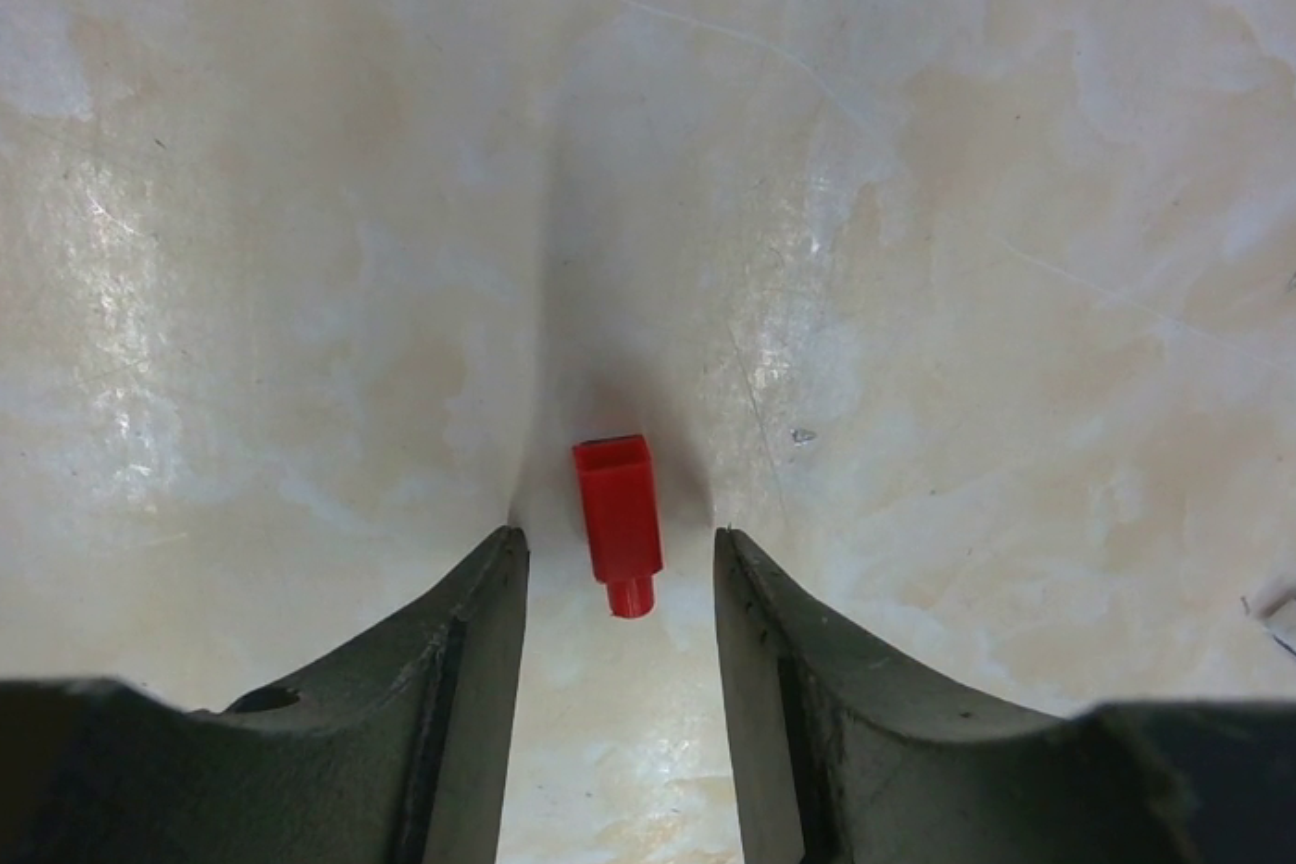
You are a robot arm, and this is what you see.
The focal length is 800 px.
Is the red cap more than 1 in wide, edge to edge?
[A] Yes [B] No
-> [B] No
